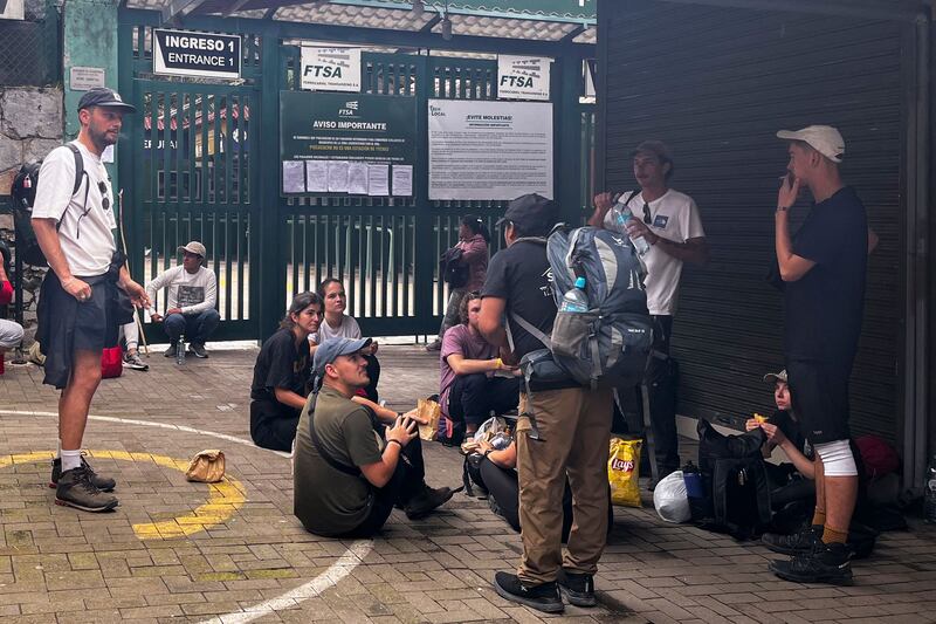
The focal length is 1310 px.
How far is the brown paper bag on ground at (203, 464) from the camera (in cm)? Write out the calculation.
Edge pixels: (186, 472), (225, 472)
True size ≈ 23.3 cm
Size in the image = 225 - 186 = 39 px
Distance from the camera = focal length · true size / size in the image = 1310 · 23.3 / 39 = 782.6 cm
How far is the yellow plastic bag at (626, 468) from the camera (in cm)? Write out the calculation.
Edge pixels: (625, 437), (624, 506)
True size ≈ 39.8 cm
Size in the image = √((625 - 624)² + (506 - 437)²) = 69 px
Distance from the camera = focal length · true size / size in the image = 1310 · 39.8 / 69 = 755.6 cm
